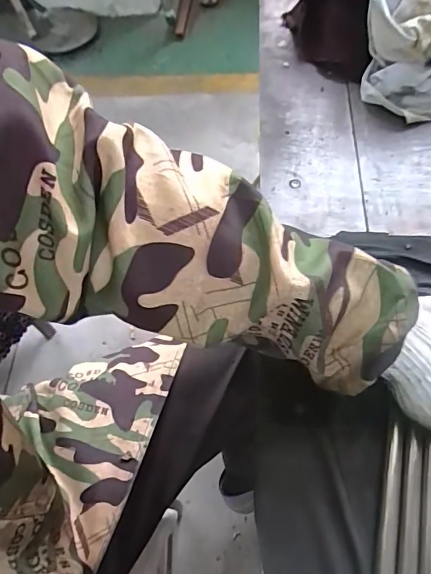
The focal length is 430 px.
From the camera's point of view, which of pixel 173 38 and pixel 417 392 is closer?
pixel 417 392

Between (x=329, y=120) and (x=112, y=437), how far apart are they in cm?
41.1

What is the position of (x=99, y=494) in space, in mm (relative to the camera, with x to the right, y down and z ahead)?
(-103, 186, 378)

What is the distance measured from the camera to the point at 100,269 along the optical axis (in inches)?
10.13

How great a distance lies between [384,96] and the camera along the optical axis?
1.696 ft

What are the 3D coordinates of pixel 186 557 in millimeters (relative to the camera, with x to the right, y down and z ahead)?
(-65, 576, 850)

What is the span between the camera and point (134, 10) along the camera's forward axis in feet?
5.75

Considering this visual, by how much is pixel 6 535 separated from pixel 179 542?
2.348 feet

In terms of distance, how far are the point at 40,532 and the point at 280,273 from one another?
24.9 cm

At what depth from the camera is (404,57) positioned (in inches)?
19.52

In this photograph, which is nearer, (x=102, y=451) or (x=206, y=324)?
(x=206, y=324)

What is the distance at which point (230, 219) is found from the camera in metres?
0.26

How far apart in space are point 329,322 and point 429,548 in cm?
17.7

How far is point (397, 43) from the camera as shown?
0.49m

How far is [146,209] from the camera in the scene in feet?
0.80

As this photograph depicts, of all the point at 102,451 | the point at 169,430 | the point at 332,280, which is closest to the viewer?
the point at 332,280

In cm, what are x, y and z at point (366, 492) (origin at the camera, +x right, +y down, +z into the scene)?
(10.9, 15.0, 28.3)

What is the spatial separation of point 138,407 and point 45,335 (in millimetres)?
841

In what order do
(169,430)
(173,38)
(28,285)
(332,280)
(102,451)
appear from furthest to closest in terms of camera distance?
(173,38), (169,430), (102,451), (332,280), (28,285)

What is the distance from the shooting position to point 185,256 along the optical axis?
0.811ft

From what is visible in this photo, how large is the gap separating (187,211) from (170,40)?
5.820ft

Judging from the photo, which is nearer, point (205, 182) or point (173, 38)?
point (205, 182)

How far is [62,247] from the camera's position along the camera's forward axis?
230mm
